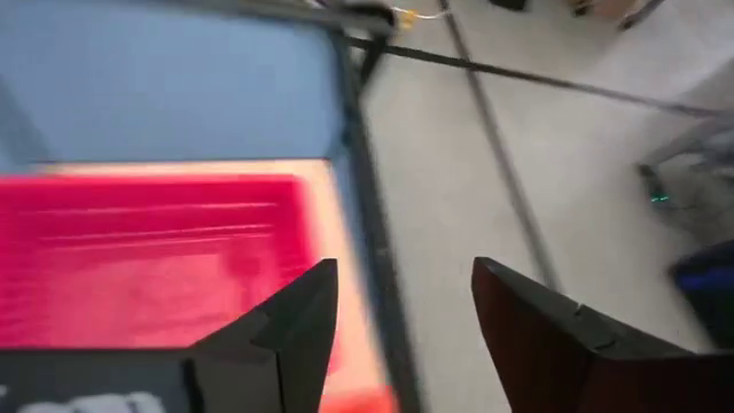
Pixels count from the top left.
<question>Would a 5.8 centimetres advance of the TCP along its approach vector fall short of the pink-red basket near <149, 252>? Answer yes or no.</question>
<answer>yes</answer>
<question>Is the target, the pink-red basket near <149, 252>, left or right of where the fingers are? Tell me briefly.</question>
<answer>To line up with the pink-red basket near <149, 252>, the gripper must shift left.</answer>
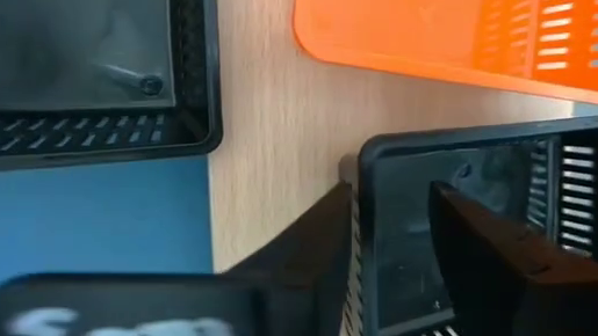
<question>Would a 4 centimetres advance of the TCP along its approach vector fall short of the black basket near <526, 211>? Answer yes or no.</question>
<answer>yes</answer>
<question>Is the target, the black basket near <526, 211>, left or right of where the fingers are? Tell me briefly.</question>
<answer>To line up with the black basket near <526, 211>, the gripper must shift right.</answer>
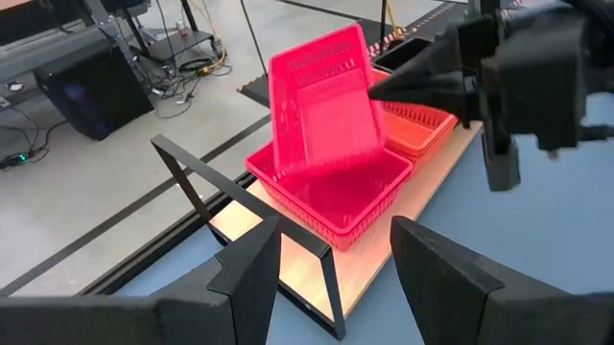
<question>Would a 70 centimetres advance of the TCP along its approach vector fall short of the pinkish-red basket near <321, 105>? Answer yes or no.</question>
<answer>no</answer>
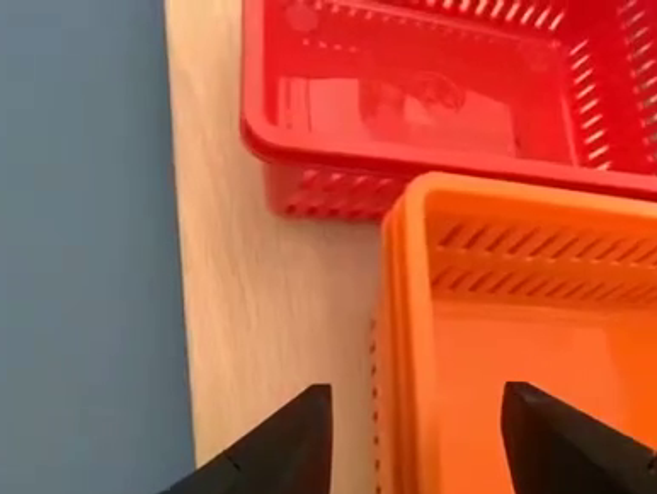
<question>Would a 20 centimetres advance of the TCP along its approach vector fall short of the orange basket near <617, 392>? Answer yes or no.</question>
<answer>no</answer>
